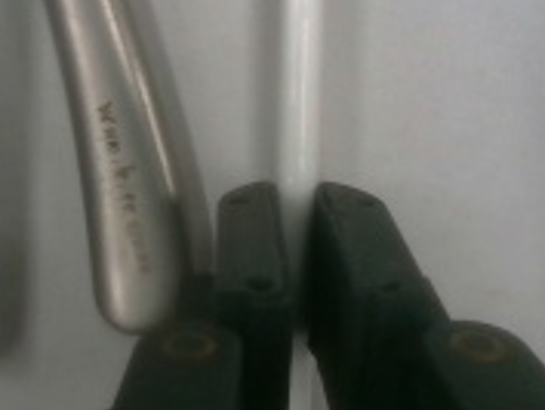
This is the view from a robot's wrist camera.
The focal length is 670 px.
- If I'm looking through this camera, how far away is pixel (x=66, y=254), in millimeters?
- 117 mm, roughly.
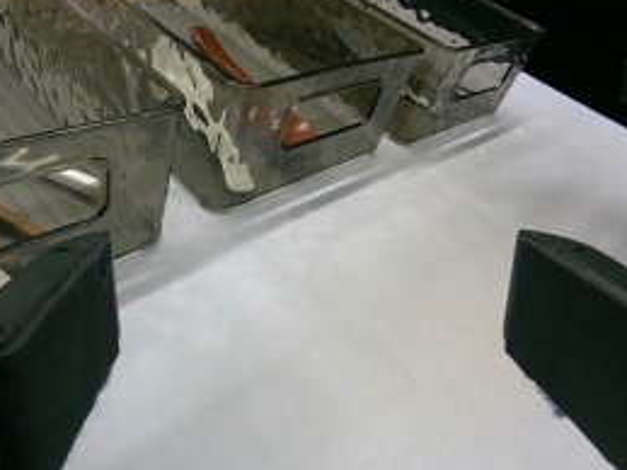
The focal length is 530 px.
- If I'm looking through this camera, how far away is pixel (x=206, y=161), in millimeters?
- 262 mm, roughly.
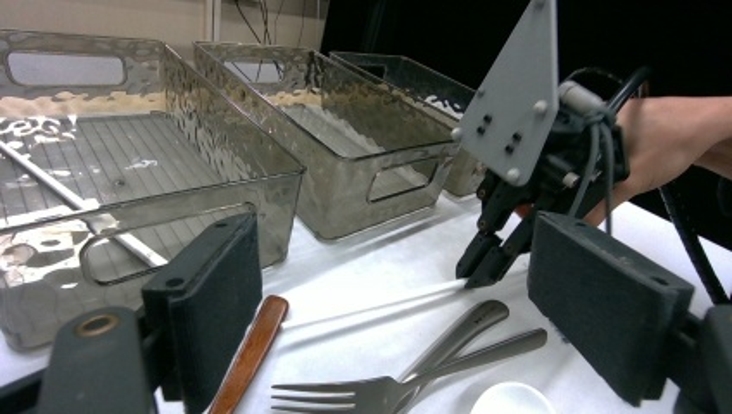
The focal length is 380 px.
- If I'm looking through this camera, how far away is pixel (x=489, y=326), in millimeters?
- 264 mm, roughly.
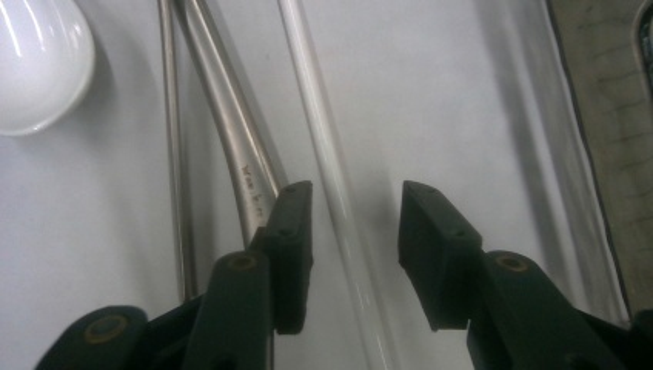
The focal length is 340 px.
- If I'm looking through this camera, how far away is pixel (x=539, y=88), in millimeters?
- 119 mm, roughly.
